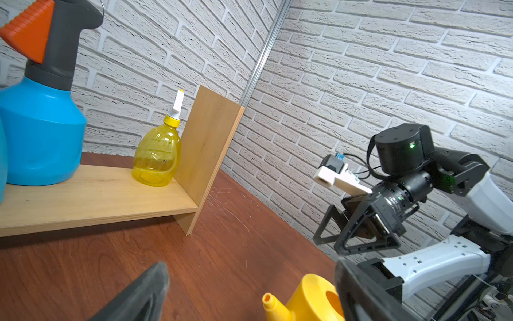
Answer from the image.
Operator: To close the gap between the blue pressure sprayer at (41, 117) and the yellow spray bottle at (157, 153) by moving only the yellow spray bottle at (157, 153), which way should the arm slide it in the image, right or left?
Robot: Left.
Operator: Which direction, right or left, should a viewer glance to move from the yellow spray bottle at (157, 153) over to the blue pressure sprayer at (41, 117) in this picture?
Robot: Left.
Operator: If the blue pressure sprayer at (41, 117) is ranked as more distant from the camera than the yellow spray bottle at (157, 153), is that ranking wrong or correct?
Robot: Wrong.
